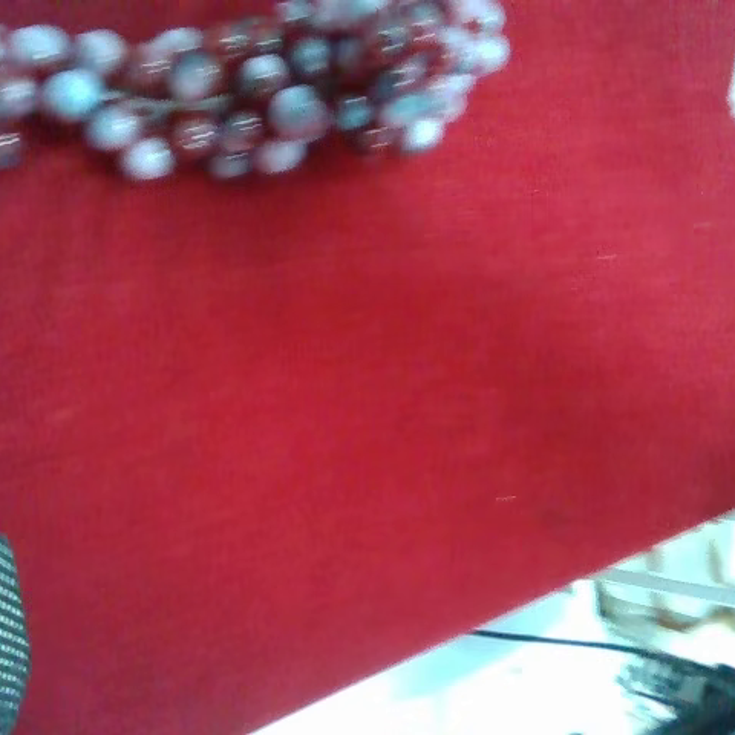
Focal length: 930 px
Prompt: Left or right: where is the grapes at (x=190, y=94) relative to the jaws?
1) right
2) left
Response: 2

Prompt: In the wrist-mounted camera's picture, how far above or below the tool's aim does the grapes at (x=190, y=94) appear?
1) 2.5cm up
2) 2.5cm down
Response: 1

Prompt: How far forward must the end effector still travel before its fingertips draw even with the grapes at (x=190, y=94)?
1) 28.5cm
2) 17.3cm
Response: 1

